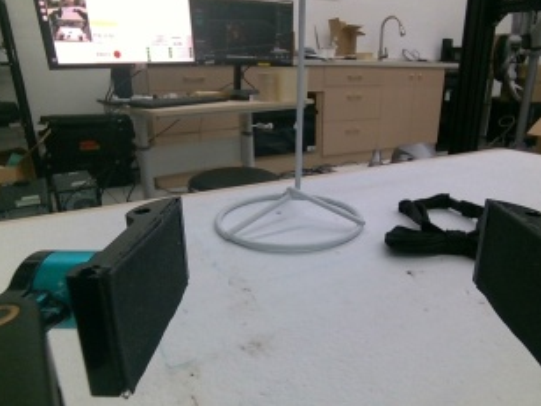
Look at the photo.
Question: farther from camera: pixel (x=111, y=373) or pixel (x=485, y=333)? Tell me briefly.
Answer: Of pixel (x=111, y=373) and pixel (x=485, y=333), the one sitting further away is pixel (x=485, y=333).

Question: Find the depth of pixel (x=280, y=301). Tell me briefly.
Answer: Along the camera's viewing axis, pixel (x=280, y=301) is 0.24 metres out.

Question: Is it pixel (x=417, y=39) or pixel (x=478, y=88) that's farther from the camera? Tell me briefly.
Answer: Between pixel (x=478, y=88) and pixel (x=417, y=39), the one that lies farther from the camera is pixel (x=417, y=39).

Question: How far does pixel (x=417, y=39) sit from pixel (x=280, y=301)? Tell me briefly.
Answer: In the real scene, pixel (x=280, y=301) and pixel (x=417, y=39) are separated by 3.83 metres, point to point.

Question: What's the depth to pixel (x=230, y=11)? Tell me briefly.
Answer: In camera coordinates, pixel (x=230, y=11) has a depth of 1.81 metres.

